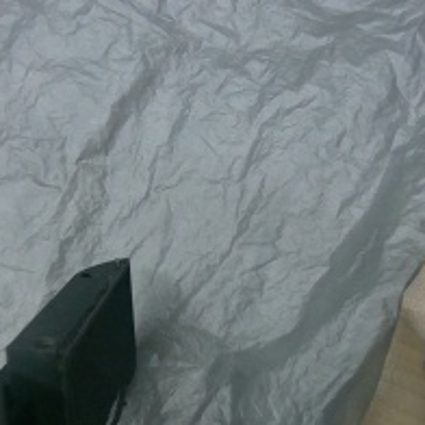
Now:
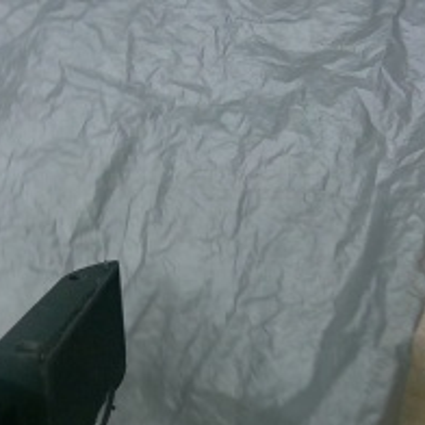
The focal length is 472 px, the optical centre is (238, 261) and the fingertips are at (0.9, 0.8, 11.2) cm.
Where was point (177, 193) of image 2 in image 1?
[191, 132]
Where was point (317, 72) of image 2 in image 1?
[350, 31]
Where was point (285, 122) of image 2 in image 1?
[309, 76]
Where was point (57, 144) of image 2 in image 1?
[78, 62]
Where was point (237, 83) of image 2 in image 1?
[267, 32]
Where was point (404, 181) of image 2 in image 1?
[420, 147]
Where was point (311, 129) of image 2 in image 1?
[334, 85]
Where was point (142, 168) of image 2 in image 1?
[159, 101]
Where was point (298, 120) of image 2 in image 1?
[322, 75]
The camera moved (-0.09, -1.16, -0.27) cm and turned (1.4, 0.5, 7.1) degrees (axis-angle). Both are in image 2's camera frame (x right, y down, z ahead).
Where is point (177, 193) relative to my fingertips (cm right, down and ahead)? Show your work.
In image 1: (191, 132)
Lens distortion: small
Corrected for the turn = (191, 132) rotated by (-1.4, -0.5, -7.1) degrees = (172, 151)
Parallax in y = 151 - 193 = -42 px
Pixels from centre = 151 - 261 = -110 px
Depth = (focal length * move down - pixels from centre * move ahead) / parallax = (472 * (-1.16) - (-110) * (-0.27)) / (-42) = (-547.52 - 29.7) / (-42) = -577.22 / (-42) = 13.7 cm
Right of the camera = (x - centre x) * depth / focal length = (177 - 238) * 13.7 / 472 = -1.8 cm
Down from the camera = (y - centre y) * depth / focal length = (193 - 261) * 13.7 / 472 = -2.0 cm
From the fingertips = (right, down, depth) - fingertips = (-1.8, -2.0, 13.7) - (0.9, 0.8, 11.2) = (-2.7, -2.8, 2.5) cm
If I closed now, would that point be between the fingertips? no
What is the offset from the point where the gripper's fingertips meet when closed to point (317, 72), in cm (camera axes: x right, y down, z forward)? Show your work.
In image 1: (350, 31)
Lens distortion: small
Corrected for the turn = (350, 31) rotated by (-1.4, -0.5, -7.1) degrees = (316, 34)
Parallax in y = 34 - 72 = -38 px
Pixels from centre = 34 - 261 = -227 px
Depth = (focal length * move down - pixels from centre * move ahead) / parallax = (472 * (-1.16) - (-227) * (-0.27)) / (-38) = (-547.52 - 61.29) / (-38) = -608.81 / (-38) = 16.0 cm
Right of the camera = (x - centre x) * depth / focal length = (317 - 238) * 16.0 / 472 = 2.7 cm
Down from the camera = (y - centre y) * depth / focal length = (72 - 261) * 16.0 / 472 = -6.4 cm
From the fingertips = (right, down, depth) - fingertips = (2.7, -6.4, 16.0) - (0.9, 0.8, 11.2) = (1.8, -7.2, 4.8) cm
If I closed now, would that point be between the fingertips? no
